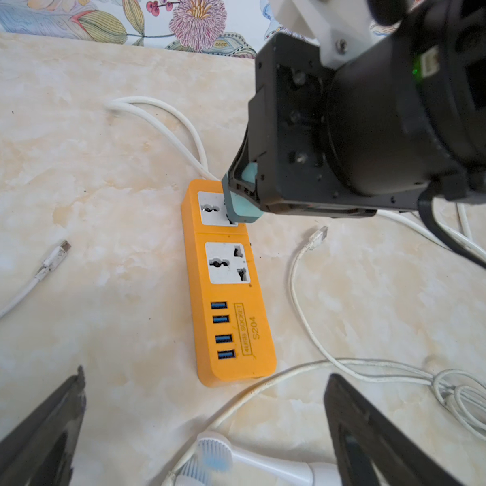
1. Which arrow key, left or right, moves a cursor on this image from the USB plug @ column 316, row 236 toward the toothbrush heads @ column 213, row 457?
Left.
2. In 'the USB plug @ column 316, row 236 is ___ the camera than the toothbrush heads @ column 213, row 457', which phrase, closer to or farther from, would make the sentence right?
Farther from.
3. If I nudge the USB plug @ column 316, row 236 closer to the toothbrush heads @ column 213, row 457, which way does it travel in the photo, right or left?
Left.
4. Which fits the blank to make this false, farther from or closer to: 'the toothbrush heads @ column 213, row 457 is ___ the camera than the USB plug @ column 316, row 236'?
Farther from.
